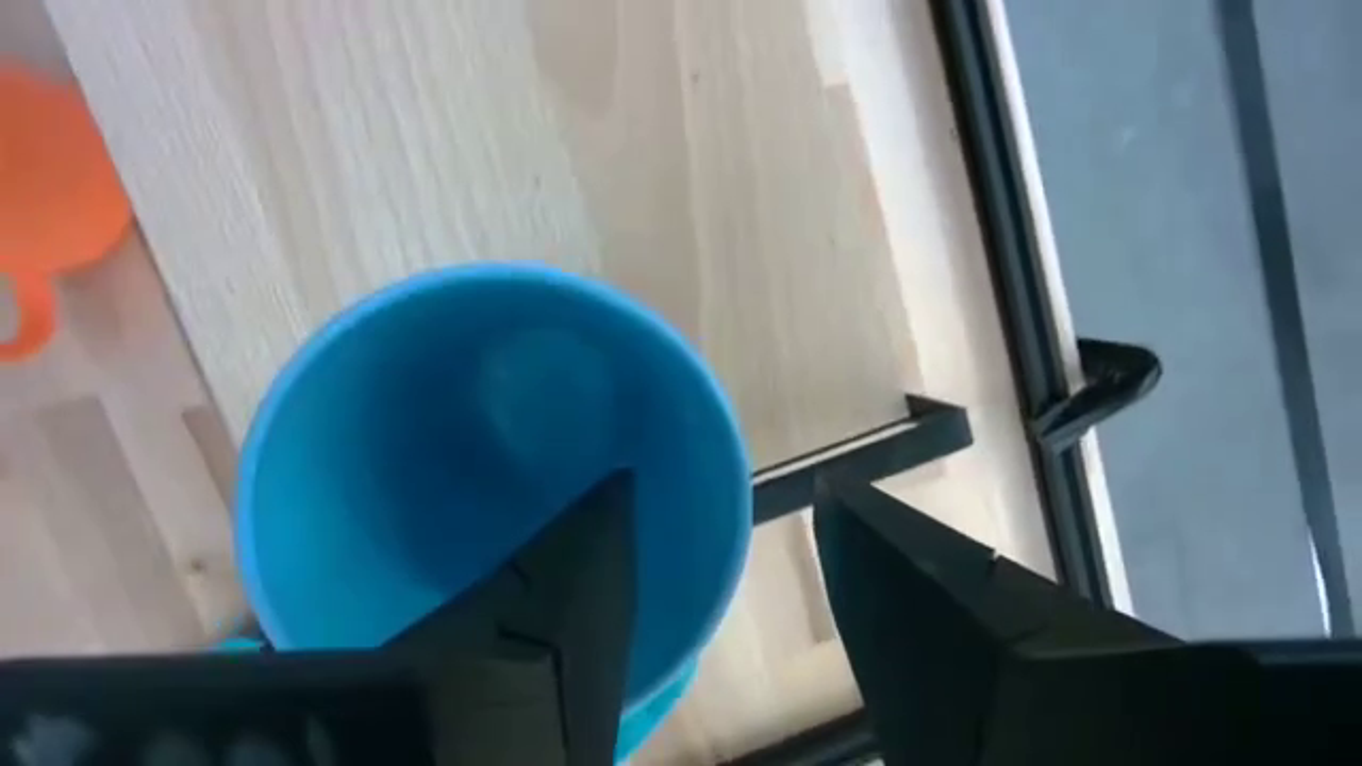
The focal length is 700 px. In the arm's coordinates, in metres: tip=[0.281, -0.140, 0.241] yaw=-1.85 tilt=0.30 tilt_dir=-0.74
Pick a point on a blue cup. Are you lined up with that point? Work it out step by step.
Blue cup: pixel (479, 460)
Spot straight below the gripper: (734, 485)
Gap right in the picture ≈ -0.049 m
Gap up in the picture ≈ -0.006 m (as if seen from straight overhead; perspective puts the point's pixel above the landing spot)
Picture right, in the arm's axes = (cos(yaw), sin(yaw)) = (cos(-1.85), sin(-1.85)) = (-0.276, -0.961)
Picture up, in the arm's axes = (-sin(yaw), cos(yaw)) = (0.961, -0.276)
Move = gap right × picture right + gap up × picture up = -0.049 × (-0.276, -0.961) + (-0.006) × (0.961, -0.276) = (0.008, 0.049) m
Goal = tip + move = (0.281, -0.140) + (0.008, 0.049) = (0.289, -0.091) m
Length of the move = √(0.008² + 0.049²) = 0.050 m
Lined up (within 0.02 m)? 0.050 ≥ 0.02, so no
